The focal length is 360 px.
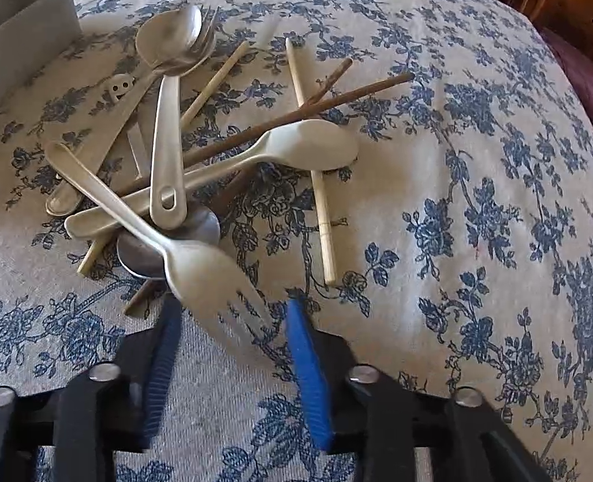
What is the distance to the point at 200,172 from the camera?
0.151 m

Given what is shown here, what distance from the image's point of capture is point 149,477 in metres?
0.101

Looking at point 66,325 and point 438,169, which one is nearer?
point 66,325

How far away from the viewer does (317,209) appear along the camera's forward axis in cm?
16.7

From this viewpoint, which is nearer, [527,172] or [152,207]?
[152,207]

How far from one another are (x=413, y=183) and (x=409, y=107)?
0.071 m

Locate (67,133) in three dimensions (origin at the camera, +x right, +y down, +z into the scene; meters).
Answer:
(-0.132, -0.062, 0.169)

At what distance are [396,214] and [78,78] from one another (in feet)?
0.737

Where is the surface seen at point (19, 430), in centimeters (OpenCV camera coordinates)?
(-6.0, 4.6, 5.4)

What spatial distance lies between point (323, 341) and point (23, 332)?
0.402ft

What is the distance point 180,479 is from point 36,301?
9.6 centimetres

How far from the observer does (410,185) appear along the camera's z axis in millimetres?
188

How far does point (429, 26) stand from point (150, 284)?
1.205 ft

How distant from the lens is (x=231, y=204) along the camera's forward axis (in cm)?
16.3

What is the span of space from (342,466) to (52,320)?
0.428ft

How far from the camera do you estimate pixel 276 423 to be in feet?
0.393

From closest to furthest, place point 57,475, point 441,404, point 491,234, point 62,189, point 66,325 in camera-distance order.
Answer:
point 57,475 < point 441,404 < point 66,325 < point 62,189 < point 491,234

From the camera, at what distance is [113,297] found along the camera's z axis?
0.131m

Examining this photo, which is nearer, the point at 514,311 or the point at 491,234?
the point at 514,311

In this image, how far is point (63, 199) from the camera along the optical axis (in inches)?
5.79

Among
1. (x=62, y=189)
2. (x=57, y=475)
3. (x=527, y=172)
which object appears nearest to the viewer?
(x=57, y=475)

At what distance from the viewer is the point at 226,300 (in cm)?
12.0

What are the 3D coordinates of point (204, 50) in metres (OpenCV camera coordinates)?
(-0.057, -0.125, 0.204)
